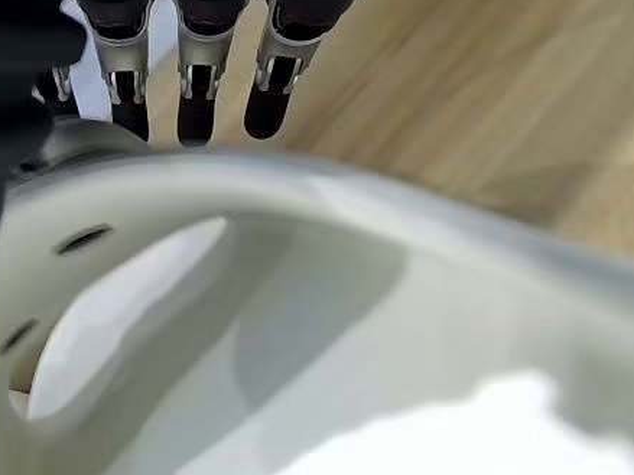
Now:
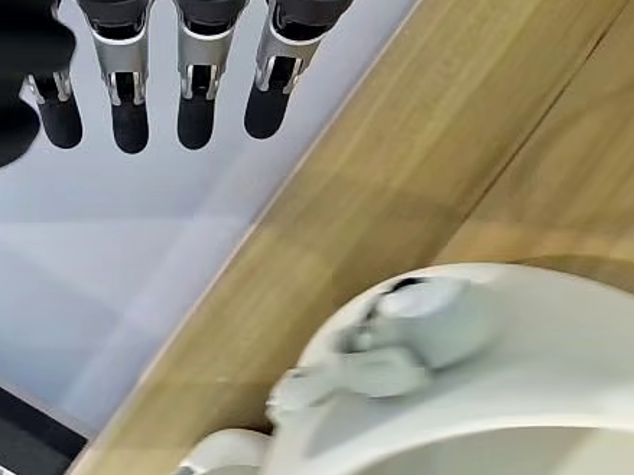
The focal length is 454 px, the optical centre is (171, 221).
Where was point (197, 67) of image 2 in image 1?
on the gripper
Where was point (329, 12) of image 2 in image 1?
on the gripper
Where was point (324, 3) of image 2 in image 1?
on the gripper
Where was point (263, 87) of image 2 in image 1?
on the gripper
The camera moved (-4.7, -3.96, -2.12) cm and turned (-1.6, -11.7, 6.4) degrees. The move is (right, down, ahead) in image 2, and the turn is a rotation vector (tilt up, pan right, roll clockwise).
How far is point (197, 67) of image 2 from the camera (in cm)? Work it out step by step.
Match in image 1: it moves with the camera, so can't triangulate
Estimated depth ≈ 14.8 cm
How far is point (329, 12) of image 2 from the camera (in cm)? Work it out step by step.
Match in image 1: it moves with the camera, so can't triangulate
Estimated depth ≈ 10.2 cm
